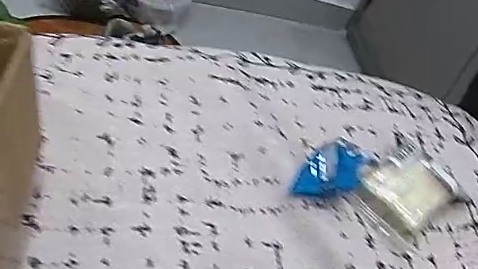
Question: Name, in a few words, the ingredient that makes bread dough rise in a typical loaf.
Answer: Yeast

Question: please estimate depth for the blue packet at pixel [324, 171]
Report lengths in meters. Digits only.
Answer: 0.36

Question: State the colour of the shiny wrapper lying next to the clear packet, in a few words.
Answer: Bright blue

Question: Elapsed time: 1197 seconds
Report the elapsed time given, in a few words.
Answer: 1197 seconds

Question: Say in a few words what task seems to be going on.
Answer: Possibly picking up packaged items

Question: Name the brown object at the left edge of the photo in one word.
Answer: Box

